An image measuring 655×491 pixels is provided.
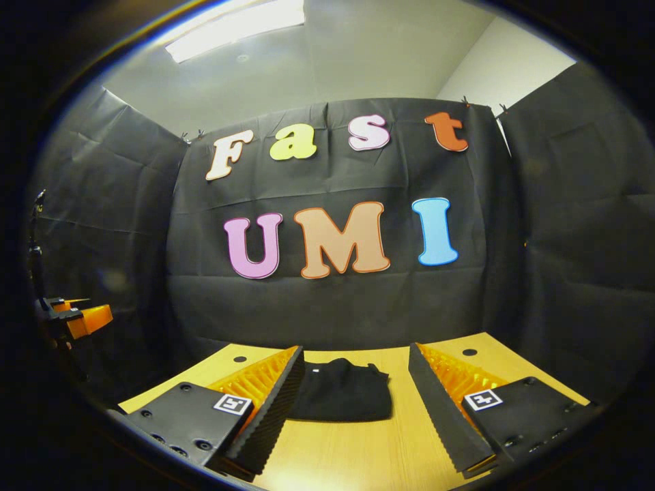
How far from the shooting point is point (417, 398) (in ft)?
1.367

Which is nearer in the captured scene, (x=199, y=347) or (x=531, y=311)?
(x=531, y=311)

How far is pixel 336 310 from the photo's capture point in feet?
2.806

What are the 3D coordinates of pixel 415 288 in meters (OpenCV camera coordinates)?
(0.338, 0.185, 0.805)

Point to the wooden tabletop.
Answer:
[354, 450]

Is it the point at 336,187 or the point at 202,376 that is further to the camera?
the point at 336,187

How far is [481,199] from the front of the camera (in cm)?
79.2

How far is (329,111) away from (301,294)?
104.0 centimetres

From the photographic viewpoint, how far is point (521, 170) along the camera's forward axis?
2.413 ft

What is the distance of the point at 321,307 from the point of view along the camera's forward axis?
2.849 feet

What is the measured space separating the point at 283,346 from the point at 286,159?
0.960 metres

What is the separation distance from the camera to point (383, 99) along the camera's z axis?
0.952 meters

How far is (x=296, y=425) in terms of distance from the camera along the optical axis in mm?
356

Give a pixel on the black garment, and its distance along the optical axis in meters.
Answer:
(342, 392), 0.494 meters

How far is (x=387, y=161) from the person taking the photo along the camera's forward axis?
89.3 cm

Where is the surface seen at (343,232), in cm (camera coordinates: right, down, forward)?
(6.3, -6.2, 88.5)

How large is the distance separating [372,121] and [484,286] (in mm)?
1008

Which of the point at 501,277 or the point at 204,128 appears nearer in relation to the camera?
the point at 501,277

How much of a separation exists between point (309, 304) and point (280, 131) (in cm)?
97.1
